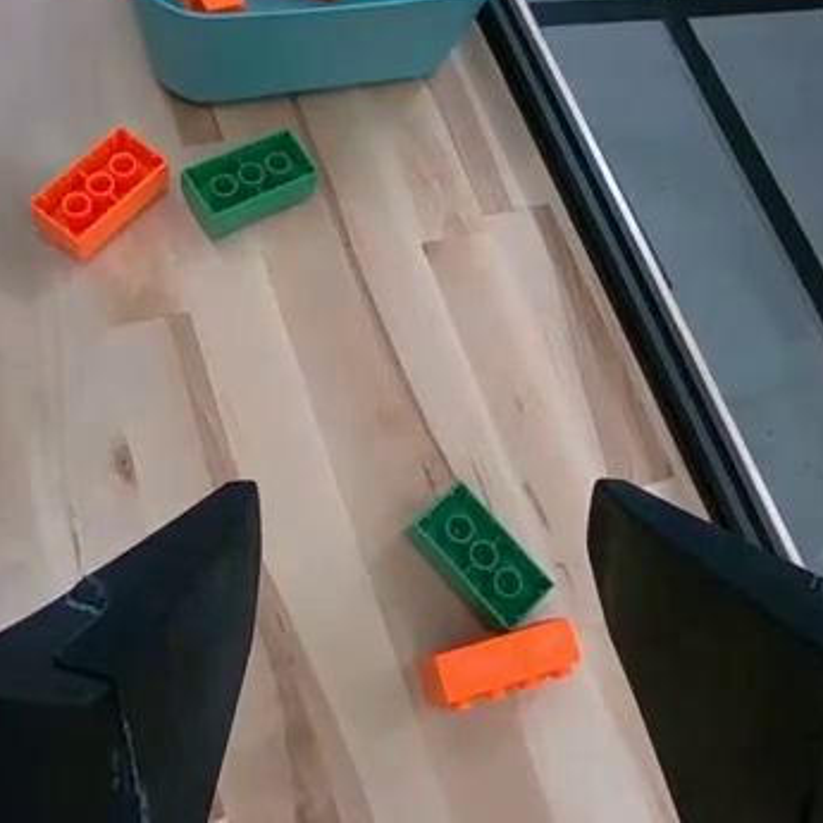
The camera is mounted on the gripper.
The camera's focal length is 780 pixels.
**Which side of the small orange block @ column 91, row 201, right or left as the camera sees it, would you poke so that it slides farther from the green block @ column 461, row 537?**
right

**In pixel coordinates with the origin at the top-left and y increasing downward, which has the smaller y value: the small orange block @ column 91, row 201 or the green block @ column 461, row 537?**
the small orange block

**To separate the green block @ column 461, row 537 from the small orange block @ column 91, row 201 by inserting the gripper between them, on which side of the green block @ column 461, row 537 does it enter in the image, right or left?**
left

